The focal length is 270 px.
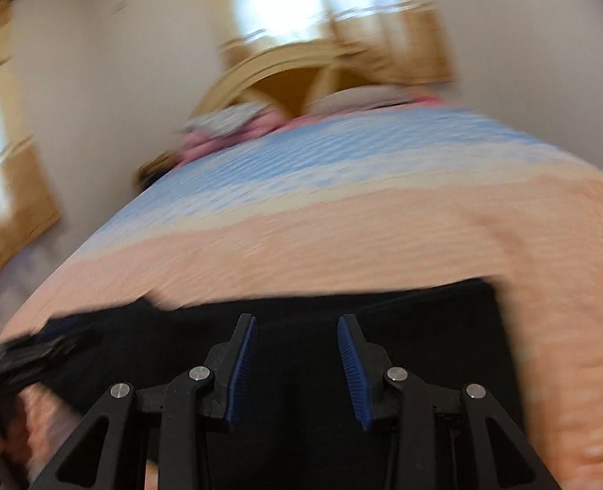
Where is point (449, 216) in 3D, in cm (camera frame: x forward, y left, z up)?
(26.9, -16.4, 3.3)

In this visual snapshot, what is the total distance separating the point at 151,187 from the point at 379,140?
3.430ft

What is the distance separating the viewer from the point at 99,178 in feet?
5.17

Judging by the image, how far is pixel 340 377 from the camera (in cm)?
14.5

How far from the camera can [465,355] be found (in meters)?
0.13

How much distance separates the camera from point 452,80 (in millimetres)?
1377

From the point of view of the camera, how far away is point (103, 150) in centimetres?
161.5

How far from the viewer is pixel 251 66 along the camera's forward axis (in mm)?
1524

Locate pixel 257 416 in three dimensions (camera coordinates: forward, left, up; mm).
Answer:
(139, 26, -102)

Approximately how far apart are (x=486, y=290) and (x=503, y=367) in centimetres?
6.0

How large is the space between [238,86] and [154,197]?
1151 mm

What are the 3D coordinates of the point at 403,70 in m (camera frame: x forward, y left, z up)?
(1.396, -0.659, 1.117)

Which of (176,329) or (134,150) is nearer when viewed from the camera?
(176,329)

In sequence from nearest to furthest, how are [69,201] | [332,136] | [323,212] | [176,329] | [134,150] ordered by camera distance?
[176,329] < [323,212] < [332,136] < [69,201] < [134,150]

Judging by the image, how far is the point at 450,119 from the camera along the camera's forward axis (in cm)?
76.7

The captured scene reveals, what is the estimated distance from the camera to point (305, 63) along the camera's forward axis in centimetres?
147.8

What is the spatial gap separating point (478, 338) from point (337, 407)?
9.3 centimetres

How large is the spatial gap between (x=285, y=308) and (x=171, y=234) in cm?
38.9

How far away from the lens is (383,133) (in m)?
0.75

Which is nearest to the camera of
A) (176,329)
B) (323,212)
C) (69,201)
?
(176,329)

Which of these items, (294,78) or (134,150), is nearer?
(294,78)

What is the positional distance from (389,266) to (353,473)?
163 millimetres
